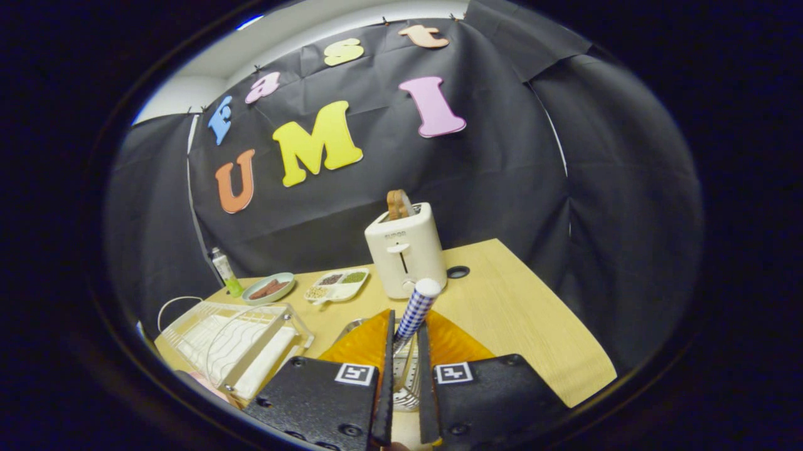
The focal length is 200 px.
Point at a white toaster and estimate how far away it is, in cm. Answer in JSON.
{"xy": [403, 238], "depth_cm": 33.4}
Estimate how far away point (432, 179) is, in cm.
61.6
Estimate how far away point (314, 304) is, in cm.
39.7
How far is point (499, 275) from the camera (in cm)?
37.1
